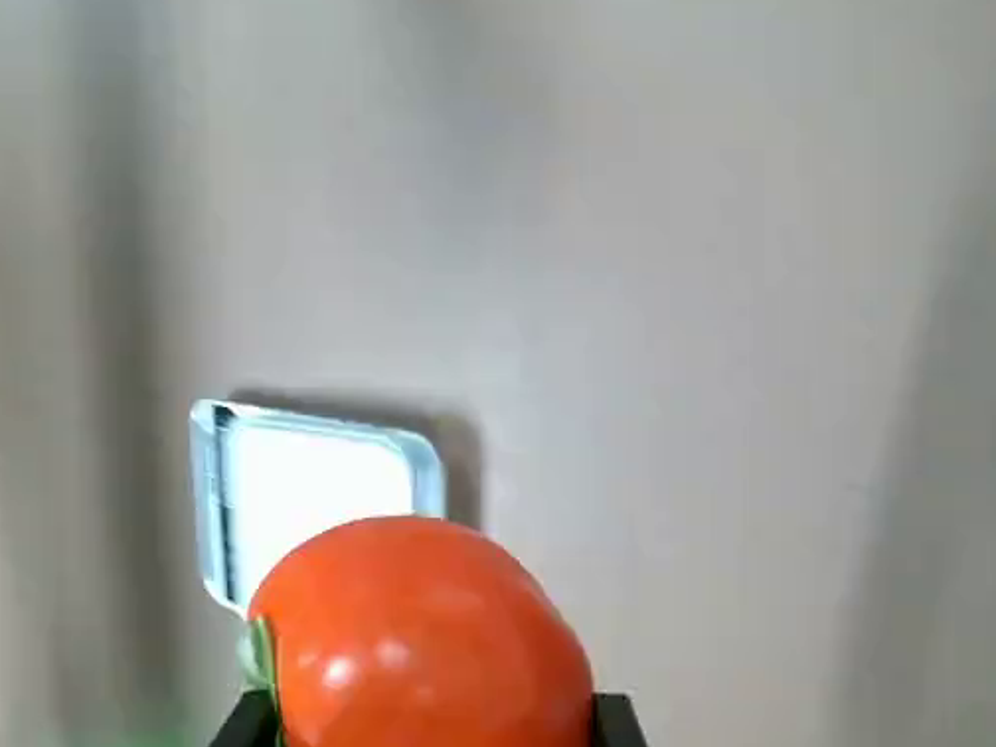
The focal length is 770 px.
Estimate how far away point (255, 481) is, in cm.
47.7
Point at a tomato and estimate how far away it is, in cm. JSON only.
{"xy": [433, 678], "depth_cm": 12.7}
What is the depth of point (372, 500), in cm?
42.6
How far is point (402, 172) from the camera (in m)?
0.409
